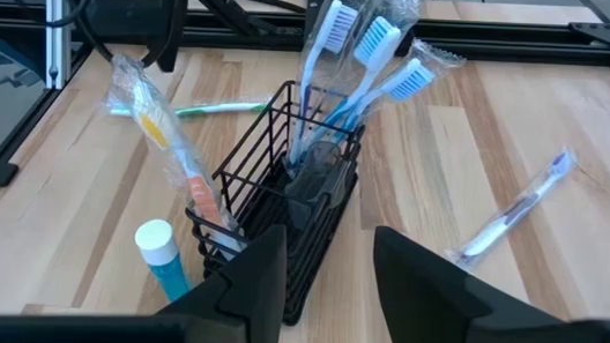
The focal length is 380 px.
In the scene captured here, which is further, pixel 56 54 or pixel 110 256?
pixel 56 54

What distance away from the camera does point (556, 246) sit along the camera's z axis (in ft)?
1.09

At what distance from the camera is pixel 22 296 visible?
0.28 m

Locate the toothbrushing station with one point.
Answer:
(284, 217)

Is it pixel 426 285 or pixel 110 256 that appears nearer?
pixel 426 285

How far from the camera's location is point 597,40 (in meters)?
0.53

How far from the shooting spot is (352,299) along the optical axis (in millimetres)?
294

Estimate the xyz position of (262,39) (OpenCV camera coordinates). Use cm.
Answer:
(-5.9, -18.1, 51.5)

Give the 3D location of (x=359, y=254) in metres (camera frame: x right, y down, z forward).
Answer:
(0.046, 0.071, 0.320)

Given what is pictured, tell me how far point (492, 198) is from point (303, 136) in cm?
20.1

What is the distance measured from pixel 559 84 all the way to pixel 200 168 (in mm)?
495

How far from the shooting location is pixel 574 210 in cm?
35.9

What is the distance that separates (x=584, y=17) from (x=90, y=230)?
744 millimetres

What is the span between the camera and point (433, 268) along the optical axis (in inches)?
2.98

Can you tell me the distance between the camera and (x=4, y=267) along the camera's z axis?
30.0cm

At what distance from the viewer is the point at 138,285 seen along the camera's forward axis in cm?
29.4

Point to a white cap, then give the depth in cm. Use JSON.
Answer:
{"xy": [162, 255], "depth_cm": 22.6}

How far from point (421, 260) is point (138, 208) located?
31.9 cm

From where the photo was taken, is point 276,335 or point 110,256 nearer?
point 276,335
